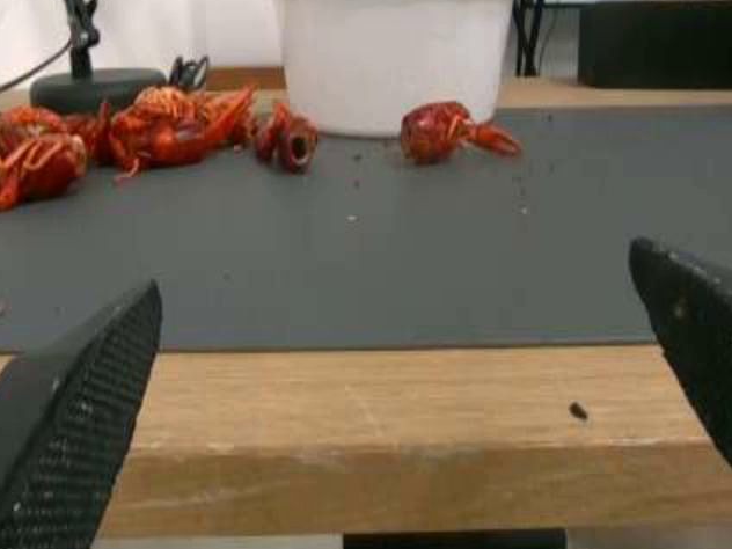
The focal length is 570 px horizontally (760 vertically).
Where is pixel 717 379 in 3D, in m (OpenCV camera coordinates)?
(0.057, 0.013, 0.094)

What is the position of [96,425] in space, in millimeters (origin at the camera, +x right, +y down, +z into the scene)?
(-44, 18, 91)

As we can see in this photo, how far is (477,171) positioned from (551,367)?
19.7 centimetres

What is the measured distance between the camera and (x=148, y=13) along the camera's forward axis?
28.97 inches

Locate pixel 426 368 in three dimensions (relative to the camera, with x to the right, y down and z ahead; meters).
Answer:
(0.019, 0.022, 0.184)

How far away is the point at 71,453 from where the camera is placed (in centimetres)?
8.3

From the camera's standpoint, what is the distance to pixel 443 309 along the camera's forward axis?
21.4cm

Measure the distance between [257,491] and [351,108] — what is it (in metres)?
0.319

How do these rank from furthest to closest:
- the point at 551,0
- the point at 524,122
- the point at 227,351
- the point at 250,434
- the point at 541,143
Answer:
the point at 551,0
the point at 524,122
the point at 541,143
the point at 227,351
the point at 250,434

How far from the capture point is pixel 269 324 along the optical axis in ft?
0.673

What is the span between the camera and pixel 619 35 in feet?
2.167

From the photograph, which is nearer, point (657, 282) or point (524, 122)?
point (657, 282)

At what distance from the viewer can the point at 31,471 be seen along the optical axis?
0.239 feet

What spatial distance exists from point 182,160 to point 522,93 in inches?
16.84

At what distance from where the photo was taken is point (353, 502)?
6.20 inches

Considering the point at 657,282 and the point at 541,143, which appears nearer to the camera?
the point at 657,282

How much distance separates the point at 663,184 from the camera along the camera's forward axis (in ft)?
1.124

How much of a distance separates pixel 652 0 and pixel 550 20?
2.064 metres

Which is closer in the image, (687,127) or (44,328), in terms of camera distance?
(44,328)

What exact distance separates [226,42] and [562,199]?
20.44 inches

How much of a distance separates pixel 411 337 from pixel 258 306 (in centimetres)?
6.0

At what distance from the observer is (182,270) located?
0.806 feet

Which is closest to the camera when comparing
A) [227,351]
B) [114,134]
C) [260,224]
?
[227,351]
